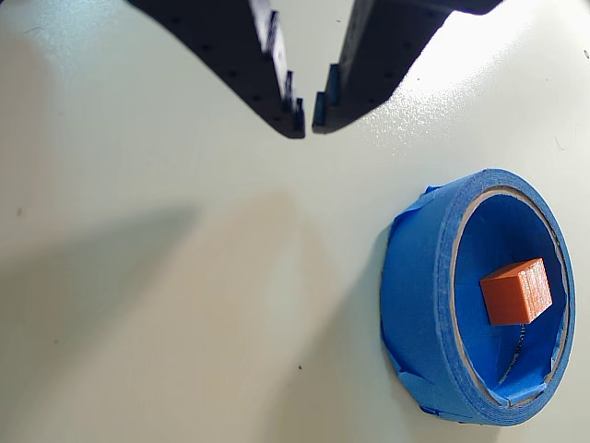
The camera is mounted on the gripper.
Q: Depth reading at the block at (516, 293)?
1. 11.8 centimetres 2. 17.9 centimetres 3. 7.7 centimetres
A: 2
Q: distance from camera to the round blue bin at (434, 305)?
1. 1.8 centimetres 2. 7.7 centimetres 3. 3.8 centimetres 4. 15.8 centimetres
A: 4
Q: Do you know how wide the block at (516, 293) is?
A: 1.5 centimetres
